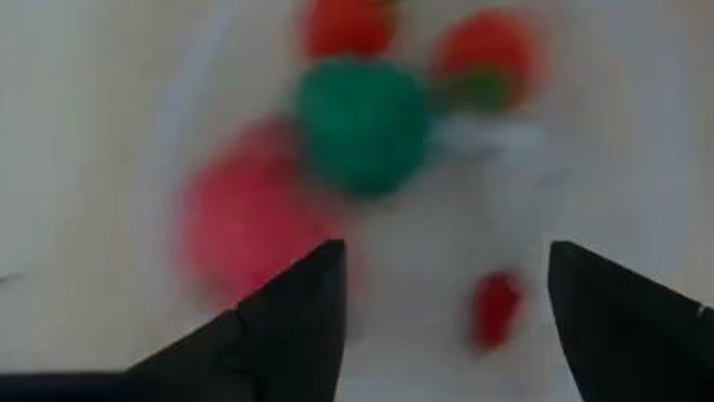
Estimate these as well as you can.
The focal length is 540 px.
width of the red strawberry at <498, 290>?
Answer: Something like 0.016 m.
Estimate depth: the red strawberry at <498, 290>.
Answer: 0.209 m or so.
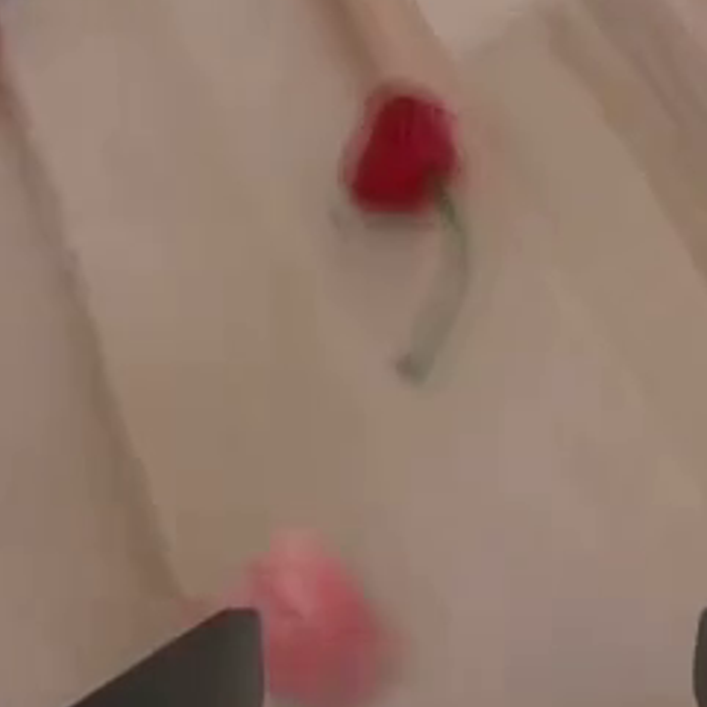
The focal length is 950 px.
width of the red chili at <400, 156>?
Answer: Something like 0.021 m.
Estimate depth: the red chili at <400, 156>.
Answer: 0.179 m or so.
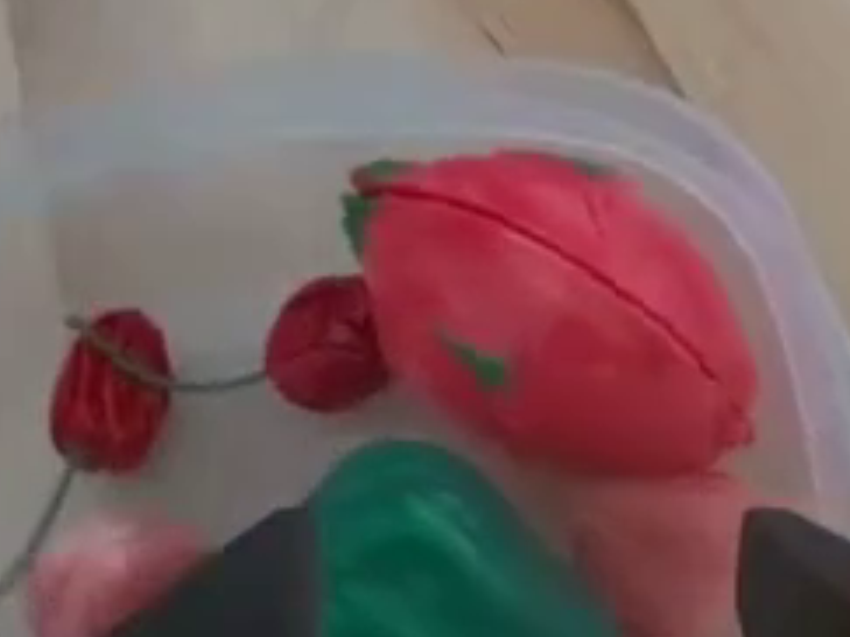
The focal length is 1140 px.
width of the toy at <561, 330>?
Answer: Something like 0.054 m.
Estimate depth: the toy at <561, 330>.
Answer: 0.161 m or so.
